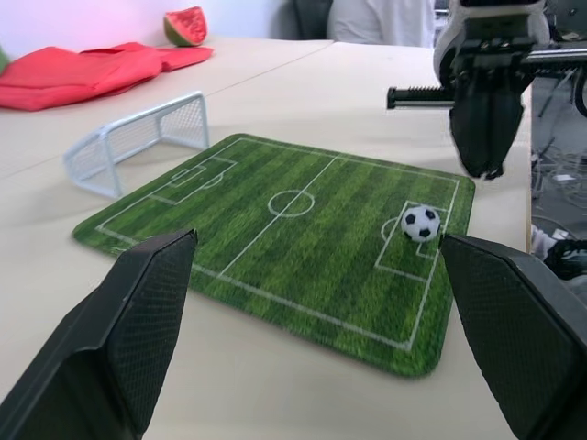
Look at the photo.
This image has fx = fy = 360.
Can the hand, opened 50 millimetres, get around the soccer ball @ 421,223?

Yes.

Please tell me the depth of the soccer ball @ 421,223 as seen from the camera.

Approximately 8.1 inches.

